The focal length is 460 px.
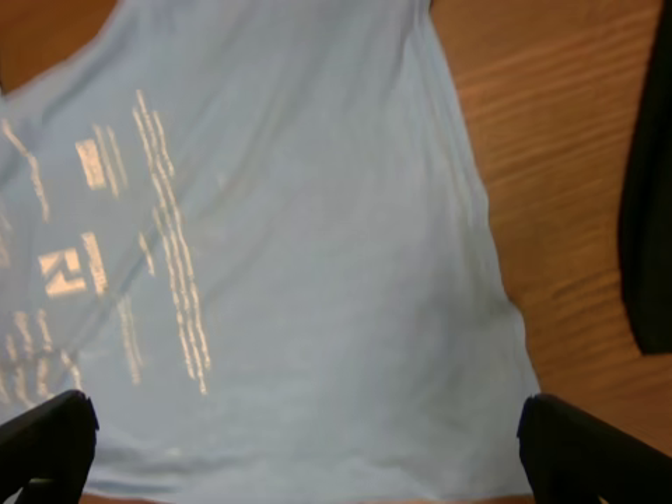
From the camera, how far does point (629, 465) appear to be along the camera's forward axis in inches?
2.65

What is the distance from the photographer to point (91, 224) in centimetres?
38.5

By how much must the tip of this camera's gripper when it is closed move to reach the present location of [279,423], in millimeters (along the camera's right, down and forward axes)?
(-40, 104, 270)

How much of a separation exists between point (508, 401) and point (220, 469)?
0.777ft

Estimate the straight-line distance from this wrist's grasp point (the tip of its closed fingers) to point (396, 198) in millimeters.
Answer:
267

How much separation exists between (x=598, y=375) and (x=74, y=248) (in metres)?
0.429

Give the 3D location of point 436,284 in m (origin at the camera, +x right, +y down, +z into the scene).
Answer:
(0.074, 0.024, 0.343)

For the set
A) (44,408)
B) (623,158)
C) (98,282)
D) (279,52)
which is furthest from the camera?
(98,282)

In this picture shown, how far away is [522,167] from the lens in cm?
33.2

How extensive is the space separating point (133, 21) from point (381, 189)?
0.839 ft

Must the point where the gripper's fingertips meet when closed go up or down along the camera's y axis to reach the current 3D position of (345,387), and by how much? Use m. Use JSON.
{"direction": "down", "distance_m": 0.071}

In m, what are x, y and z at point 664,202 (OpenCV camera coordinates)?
(0.215, -0.033, 0.310)

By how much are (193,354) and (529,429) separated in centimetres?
32.6

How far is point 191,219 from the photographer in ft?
1.218

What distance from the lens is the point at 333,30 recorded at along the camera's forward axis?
0.349 metres

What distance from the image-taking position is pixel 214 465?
1.228ft

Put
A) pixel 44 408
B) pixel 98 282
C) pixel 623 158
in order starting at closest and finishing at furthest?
1. pixel 44 408
2. pixel 623 158
3. pixel 98 282

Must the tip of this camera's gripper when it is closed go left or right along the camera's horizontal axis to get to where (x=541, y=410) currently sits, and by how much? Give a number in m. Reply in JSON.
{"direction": "right", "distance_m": 0.046}

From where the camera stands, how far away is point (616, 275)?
0.324 metres

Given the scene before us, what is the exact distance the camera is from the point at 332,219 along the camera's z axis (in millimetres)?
354

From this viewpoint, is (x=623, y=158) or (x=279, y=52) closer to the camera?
(x=623, y=158)

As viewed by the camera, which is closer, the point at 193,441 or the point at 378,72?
the point at 378,72

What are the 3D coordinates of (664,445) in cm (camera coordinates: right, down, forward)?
(22.3, 13.2, 32.3)

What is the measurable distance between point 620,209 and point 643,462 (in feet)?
0.991

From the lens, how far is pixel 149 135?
374mm

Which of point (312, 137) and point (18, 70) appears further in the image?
point (18, 70)

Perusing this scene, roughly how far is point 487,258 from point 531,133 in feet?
0.306
